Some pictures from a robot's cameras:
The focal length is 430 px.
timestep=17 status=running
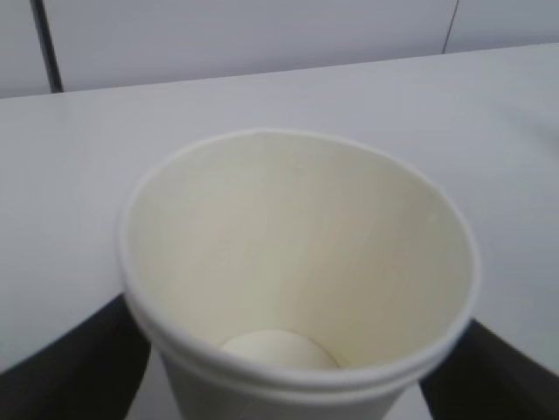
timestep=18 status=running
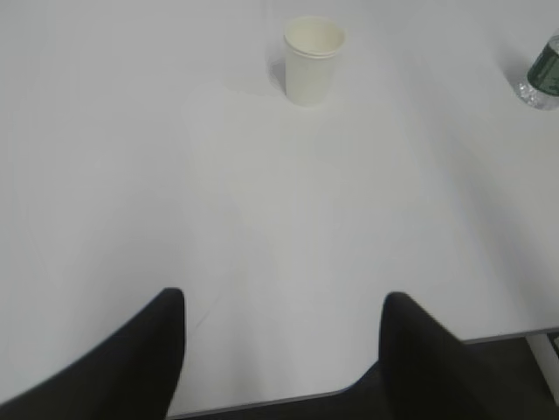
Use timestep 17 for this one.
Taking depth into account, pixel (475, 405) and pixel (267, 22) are 334 millimetres apart.
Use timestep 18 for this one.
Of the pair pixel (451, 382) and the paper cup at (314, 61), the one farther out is the paper cup at (314, 61).
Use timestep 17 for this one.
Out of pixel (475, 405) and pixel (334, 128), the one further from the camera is pixel (334, 128).
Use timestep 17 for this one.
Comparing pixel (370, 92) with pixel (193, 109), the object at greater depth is pixel (370, 92).
